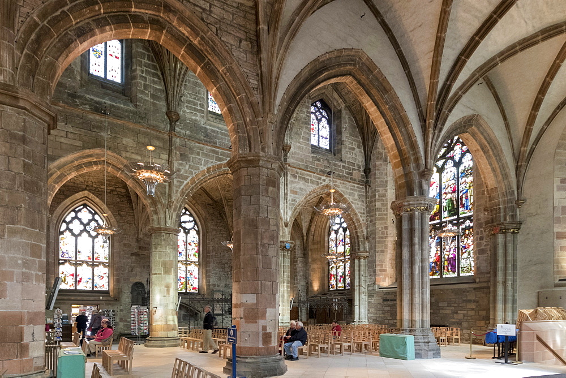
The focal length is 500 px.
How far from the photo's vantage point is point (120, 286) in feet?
70.2

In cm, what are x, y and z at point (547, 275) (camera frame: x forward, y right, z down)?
(1620, 854, 281)

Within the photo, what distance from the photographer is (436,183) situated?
21.8 m

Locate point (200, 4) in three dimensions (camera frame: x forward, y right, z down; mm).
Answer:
(10062, -1663, -3694)

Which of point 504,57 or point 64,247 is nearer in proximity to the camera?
point 504,57

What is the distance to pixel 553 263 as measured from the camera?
16.1 meters

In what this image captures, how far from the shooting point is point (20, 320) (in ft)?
21.9

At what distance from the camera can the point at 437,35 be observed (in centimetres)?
1294

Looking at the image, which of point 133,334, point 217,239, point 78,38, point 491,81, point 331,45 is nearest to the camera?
point 78,38

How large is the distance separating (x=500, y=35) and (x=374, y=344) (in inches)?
359

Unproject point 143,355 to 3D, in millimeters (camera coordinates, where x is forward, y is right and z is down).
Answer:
(13312, -3701, 4422)

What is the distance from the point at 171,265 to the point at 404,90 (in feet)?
30.5

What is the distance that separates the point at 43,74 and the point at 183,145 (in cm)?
981

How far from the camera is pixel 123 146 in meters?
16.1

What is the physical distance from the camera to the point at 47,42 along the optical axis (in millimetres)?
7820

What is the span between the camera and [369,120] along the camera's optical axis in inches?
912

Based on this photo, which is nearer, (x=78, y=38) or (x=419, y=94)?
(x=78, y=38)

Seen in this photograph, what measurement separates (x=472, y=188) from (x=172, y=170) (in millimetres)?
11543

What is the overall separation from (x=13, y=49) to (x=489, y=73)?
1366 cm

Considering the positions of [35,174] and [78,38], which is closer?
[35,174]

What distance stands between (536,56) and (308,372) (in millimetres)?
11566

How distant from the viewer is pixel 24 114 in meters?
7.10

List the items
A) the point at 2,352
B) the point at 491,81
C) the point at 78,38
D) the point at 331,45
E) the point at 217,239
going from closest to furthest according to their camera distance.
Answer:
the point at 2,352
the point at 78,38
the point at 331,45
the point at 491,81
the point at 217,239
